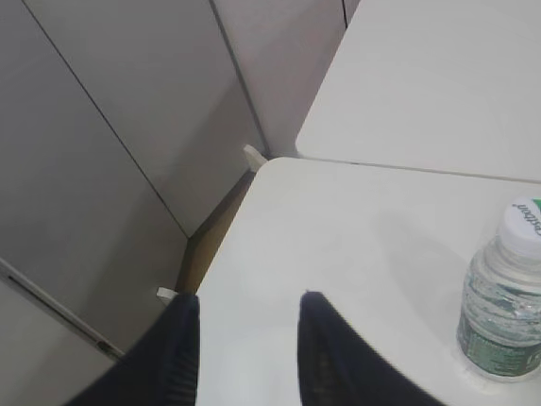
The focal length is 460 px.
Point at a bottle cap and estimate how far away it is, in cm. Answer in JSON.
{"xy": [520, 224], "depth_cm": 24.3}
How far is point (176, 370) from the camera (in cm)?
8.6
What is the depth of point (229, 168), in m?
1.45
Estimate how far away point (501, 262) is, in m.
0.27
